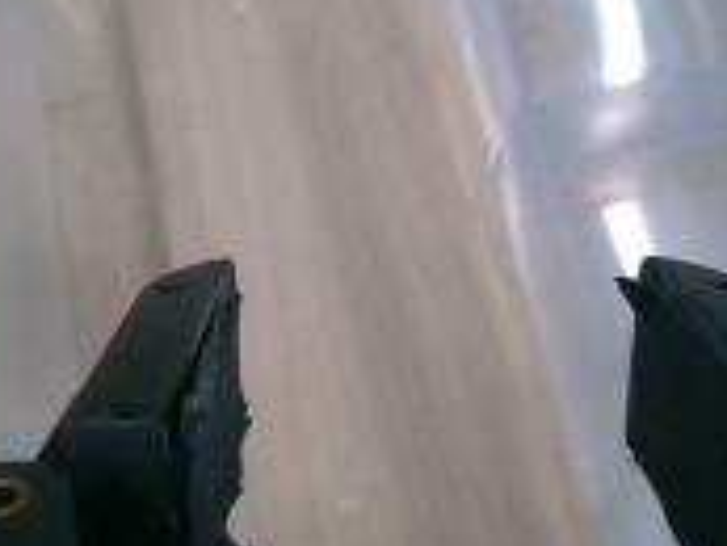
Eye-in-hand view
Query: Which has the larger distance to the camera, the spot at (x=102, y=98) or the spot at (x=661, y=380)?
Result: The spot at (x=102, y=98) lies farther out.
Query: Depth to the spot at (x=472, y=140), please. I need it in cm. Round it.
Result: I'd estimate 29 cm.
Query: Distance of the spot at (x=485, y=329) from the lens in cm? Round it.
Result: The depth is 27 cm.
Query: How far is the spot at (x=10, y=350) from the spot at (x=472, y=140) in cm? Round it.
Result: Best guess: 15 cm.
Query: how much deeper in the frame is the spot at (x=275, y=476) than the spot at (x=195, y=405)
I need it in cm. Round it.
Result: By about 18 cm.
